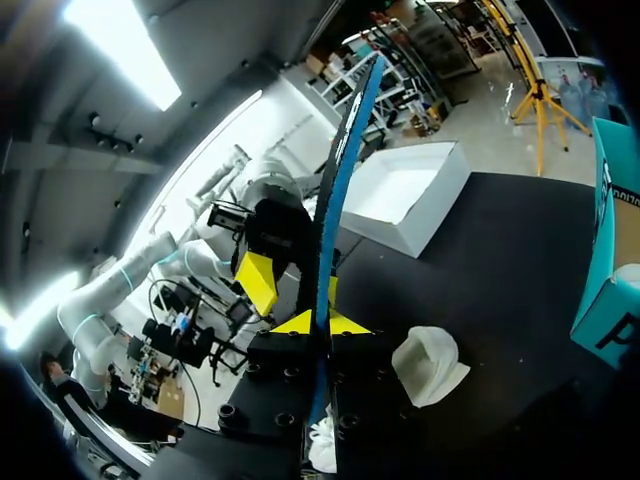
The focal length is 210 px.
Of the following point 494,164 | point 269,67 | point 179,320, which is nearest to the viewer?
point 494,164

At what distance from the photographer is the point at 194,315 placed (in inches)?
65.48

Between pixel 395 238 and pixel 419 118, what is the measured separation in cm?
302.4

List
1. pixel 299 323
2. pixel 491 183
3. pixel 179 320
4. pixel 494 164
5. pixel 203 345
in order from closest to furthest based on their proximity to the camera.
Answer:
pixel 299 323 < pixel 491 183 < pixel 494 164 < pixel 179 320 < pixel 203 345

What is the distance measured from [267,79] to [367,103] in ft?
17.532

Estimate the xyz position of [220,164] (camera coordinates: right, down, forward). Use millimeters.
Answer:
(-766, -541, 1414)

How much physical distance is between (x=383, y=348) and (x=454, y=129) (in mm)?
2996

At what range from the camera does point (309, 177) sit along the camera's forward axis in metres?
1.749

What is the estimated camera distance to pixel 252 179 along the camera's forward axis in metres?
0.275

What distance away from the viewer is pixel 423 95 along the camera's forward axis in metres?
2.443

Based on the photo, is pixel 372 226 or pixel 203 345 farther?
pixel 203 345

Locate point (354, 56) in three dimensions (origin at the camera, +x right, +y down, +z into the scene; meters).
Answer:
(0.657, -3.586, 3.069)

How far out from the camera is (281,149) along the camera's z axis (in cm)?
374.5

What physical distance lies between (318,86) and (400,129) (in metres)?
2.425

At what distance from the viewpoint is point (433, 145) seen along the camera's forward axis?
1.541 ft

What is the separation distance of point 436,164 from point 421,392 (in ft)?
1.839

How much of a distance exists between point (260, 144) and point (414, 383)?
15.971 feet

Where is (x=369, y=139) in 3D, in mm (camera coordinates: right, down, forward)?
(1011, -2036, 4078)

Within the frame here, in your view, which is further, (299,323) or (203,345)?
(203,345)

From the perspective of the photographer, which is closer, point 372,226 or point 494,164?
point 372,226

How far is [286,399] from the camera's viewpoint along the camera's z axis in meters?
0.055

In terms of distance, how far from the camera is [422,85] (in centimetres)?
241.4

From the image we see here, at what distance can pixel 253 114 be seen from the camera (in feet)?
13.280
